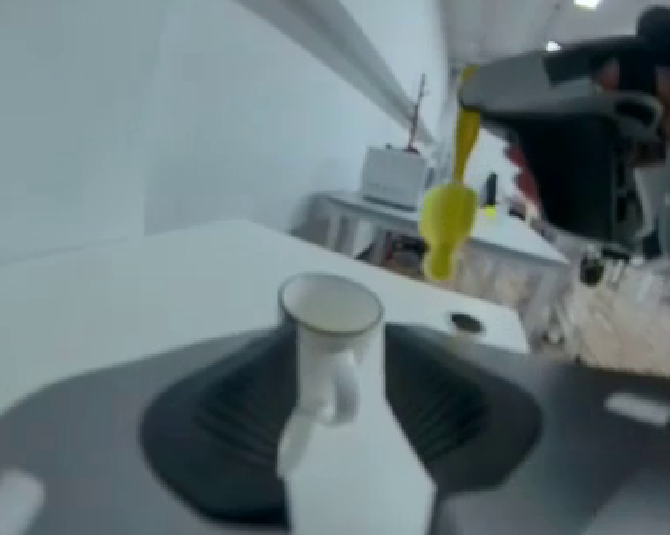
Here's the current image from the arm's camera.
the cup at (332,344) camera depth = 163 millimetres
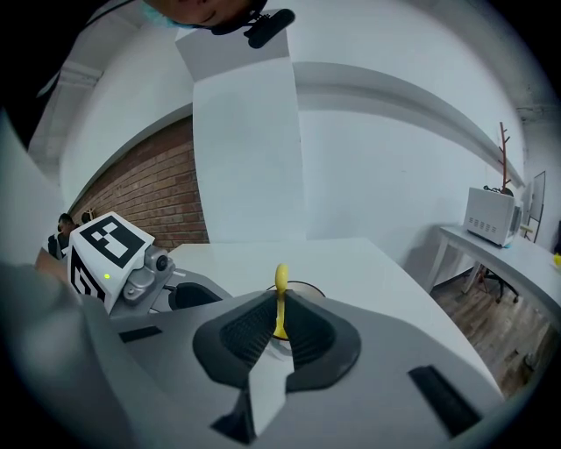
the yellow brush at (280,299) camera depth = 101 millimetres
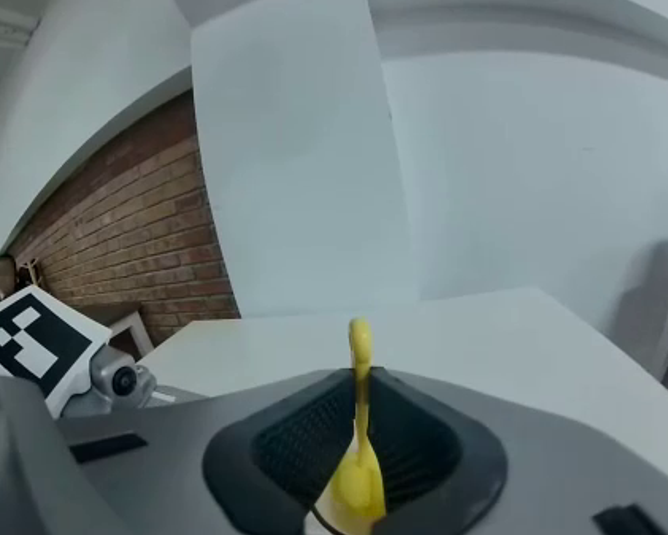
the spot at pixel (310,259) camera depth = 474 millimetres
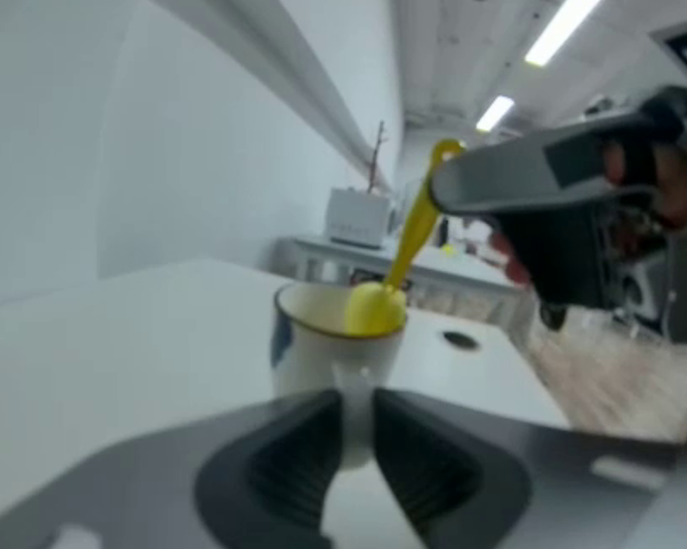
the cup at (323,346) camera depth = 121 millimetres
